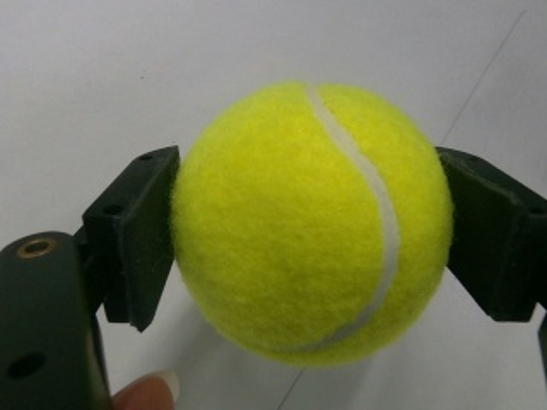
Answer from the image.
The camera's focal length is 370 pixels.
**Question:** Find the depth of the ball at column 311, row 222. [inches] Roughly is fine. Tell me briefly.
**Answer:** I'd say 3 in.

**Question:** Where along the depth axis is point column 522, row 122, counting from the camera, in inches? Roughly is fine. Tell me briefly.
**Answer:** 8 in or so.

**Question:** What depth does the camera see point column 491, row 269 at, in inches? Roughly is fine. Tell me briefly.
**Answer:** 3 in, roughly.

